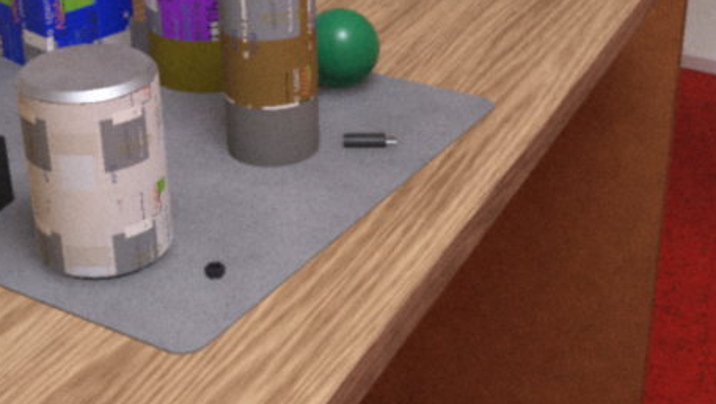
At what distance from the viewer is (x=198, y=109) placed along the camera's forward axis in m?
0.853

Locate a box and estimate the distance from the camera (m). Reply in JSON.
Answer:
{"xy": [41, 0], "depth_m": 0.872}

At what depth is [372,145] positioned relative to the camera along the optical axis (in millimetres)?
793

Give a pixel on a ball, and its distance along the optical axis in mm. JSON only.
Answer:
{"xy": [346, 47], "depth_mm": 845}

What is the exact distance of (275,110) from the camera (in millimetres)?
756

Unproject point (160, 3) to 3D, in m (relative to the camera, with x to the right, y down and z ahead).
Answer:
(-0.138, -0.138, 0.853)

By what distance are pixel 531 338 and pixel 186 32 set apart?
0.718 m

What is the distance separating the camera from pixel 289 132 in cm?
76.6

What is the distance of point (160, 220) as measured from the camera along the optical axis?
0.665 meters

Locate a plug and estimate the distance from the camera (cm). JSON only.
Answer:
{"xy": [368, 140], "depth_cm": 79.2}

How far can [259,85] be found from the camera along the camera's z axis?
748mm

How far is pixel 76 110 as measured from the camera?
23.94 inches

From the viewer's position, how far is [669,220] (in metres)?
2.126

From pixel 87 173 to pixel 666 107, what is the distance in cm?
76.2

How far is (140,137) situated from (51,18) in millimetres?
293

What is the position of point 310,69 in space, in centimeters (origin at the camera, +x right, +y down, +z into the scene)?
(-3.0, -8.1, 75.8)
